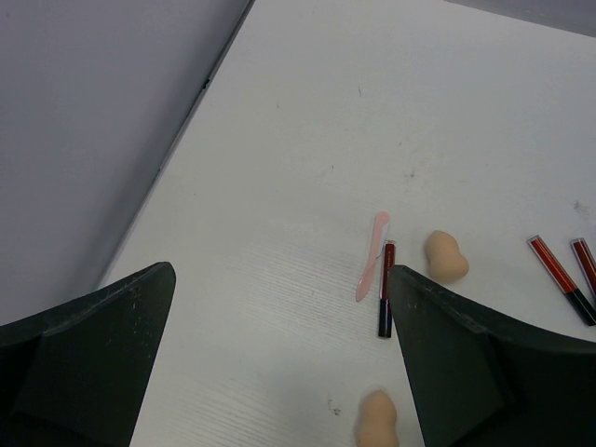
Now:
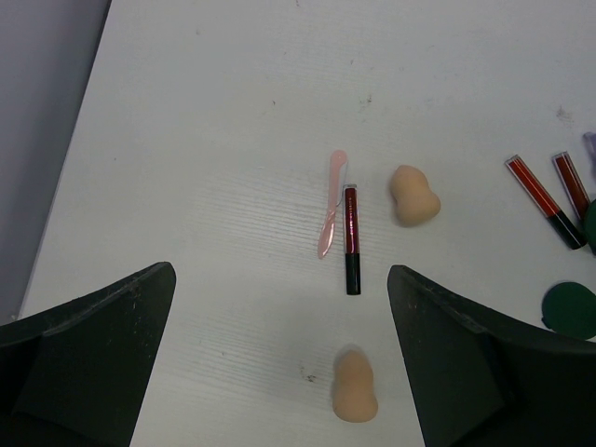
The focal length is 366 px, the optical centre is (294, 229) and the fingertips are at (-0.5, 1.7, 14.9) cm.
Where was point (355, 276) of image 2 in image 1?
[387, 320]
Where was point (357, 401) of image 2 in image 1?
[379, 436]
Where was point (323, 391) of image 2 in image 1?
[347, 426]
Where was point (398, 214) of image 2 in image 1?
[429, 271]
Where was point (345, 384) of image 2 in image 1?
[369, 418]
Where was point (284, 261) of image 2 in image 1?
[325, 299]
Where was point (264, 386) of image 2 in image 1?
[292, 413]
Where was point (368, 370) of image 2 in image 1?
[392, 409]
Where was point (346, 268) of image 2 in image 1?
[380, 313]
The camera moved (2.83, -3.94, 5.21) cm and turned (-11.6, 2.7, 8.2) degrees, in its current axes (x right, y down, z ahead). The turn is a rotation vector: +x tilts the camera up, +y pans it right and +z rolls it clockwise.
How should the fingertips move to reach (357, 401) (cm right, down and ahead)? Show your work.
In image 1: (379, 436)
Lens distortion: small
With the camera's turn undone = (379, 436) rotated by (11.6, -2.7, -8.2) degrees = (376, 334)
Shift in y = 334 − 401 = -67 px
Pixels from centre = 334 − 229 = 105 px
Depth = (focal length × move down − pixels from centre × move ahead) / shift = (366 × (-3.94) − 105 × 5.21) / (-67) = (-1442.04 − 547.05) / (-67) = -1989.09 / (-67) = 29.7 cm
Right of the camera ≈ 5.2 cm
Down from the camera ≈ 14.1 cm
Offset = (right, down, depth) − fingertips = (5.2, 14.1, 29.7) − (-0.5, 1.7, 14.9) = (5.7, 12.4, 14.8) cm
Would closing now pinch that exact spot? no
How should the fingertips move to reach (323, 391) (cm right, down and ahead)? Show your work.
In image 1: (347, 426)
Lens distortion: small
With the camera's turn undone = (347, 426) rotated by (11.6, -2.7, -8.2) degrees = (346, 331)
Shift in y = 331 − 391 = -60 px
Pixels from centre = 331 − 229 = 102 px
Depth = (focal length × move down − pixels from centre × move ahead) / shift = (366 × (-3.94) − 102 × 5.21) / (-60) = (-1442.04 − 531.42) / (-60) = -1973.46 / (-60) = 32.9 cm
Right of the camera ≈ 2.7 cm
Down from the camera ≈ 14.7 cm
Offset = (right, down, depth) − fingertips = (2.7, 14.7, 32.9) − (-0.5, 1.7, 14.9) = (3.2, 13.0, 18.0) cm
Would closing now pinch that exact spot? no
